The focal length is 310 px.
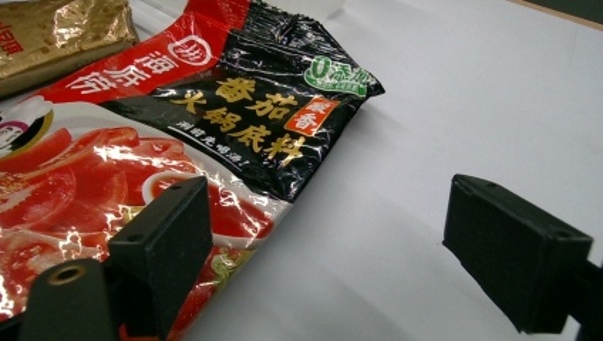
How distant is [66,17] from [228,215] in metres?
0.20

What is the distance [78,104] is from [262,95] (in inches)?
3.44

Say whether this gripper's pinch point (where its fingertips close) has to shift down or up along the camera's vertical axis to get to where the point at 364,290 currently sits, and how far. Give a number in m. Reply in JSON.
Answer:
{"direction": "down", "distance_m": 0.045}

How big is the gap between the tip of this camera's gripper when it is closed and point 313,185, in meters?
0.05

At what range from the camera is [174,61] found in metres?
0.18

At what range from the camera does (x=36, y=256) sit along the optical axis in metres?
0.09

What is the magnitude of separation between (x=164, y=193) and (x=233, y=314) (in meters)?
0.07

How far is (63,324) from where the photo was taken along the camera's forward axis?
0.04 meters

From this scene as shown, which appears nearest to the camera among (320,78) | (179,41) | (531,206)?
(531,206)

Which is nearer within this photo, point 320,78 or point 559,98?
point 320,78

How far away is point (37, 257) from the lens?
9.4 cm

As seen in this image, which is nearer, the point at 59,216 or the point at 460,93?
the point at 59,216

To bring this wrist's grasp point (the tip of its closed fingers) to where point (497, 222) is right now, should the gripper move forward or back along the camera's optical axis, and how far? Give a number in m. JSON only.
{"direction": "back", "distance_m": 0.039}

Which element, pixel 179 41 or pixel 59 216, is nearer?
pixel 59 216

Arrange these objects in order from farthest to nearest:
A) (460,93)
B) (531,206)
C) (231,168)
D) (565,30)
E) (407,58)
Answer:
1. (565,30)
2. (407,58)
3. (460,93)
4. (231,168)
5. (531,206)

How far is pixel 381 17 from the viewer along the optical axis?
0.29 metres

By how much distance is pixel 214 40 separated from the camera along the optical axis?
0.20 meters

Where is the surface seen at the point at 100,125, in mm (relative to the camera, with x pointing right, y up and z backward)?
(-85, 19, -130)

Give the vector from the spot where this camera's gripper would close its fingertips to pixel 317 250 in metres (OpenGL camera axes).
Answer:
(-0.001, -0.030, -0.030)

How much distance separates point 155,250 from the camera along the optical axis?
62mm

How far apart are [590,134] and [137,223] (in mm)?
265

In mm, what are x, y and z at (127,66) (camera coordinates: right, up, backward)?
(-97, 59, -172)

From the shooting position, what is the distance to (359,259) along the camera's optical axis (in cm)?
14.0

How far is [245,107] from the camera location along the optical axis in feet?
0.55

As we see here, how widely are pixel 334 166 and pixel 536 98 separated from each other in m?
0.17

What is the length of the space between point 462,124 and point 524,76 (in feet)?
0.30

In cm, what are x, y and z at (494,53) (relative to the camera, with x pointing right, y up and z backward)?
(16.4, 10.0, -26.1)
